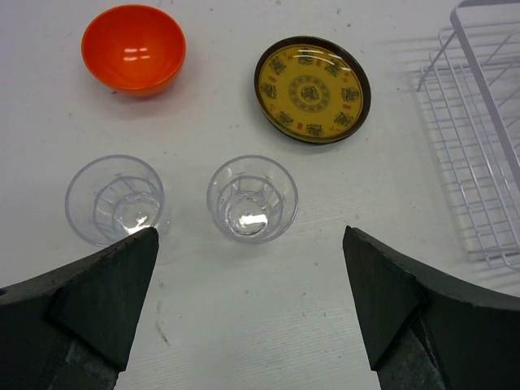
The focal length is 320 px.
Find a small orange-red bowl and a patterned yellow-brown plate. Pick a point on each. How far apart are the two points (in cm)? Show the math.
Small orange-red bowl: pixel (134, 44), depth ~ 37.9 cm
Patterned yellow-brown plate: pixel (311, 85), depth ~ 40.9 cm
Difference across the image ~ 22.2 cm
Depth difference = 40.9 - 37.9 = 3.0 cm
Distance = sqrt(difference across the image**2 + depth difference**2) = sqrt(22.2**2 + 3.0**2) = 22.4 cm
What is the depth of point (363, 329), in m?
0.12
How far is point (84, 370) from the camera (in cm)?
9.1
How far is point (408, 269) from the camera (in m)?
0.09
